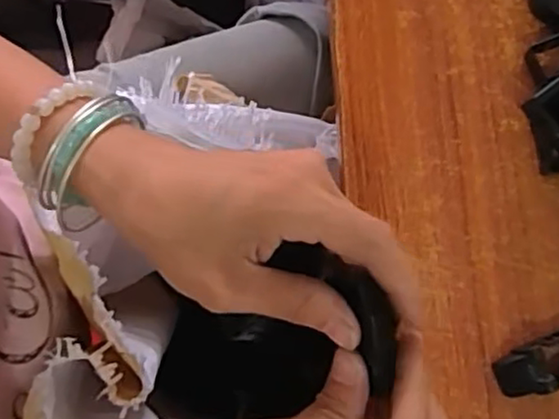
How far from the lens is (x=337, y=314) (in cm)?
24.9

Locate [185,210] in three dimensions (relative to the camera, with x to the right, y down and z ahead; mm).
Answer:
(-32, -1, 244)

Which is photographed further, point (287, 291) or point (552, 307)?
point (552, 307)

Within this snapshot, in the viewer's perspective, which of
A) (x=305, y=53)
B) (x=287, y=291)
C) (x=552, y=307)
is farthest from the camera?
(x=305, y=53)

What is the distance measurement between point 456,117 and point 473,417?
0.16 meters

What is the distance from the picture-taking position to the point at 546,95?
0.32 m

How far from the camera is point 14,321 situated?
1.178 feet

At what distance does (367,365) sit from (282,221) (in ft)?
0.23

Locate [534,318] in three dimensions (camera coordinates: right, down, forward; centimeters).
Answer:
(13.5, 5.6, 34.2)

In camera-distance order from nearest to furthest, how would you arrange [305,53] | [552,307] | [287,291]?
[287,291], [552,307], [305,53]

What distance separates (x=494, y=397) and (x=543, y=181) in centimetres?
11.5

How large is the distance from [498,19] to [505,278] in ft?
0.49

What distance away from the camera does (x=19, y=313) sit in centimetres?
36.3

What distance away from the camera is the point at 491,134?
0.36 m

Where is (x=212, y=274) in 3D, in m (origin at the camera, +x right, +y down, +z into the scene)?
(-0.023, 0.022, 0.246)

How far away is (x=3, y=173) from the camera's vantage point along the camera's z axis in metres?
0.41

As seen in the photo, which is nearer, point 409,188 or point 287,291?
point 287,291

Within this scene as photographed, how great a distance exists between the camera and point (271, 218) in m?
0.23

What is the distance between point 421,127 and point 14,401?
0.813 ft

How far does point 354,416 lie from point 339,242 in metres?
0.07

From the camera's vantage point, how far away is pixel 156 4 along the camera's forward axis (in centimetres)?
79.0

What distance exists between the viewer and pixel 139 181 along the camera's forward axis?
0.845 ft
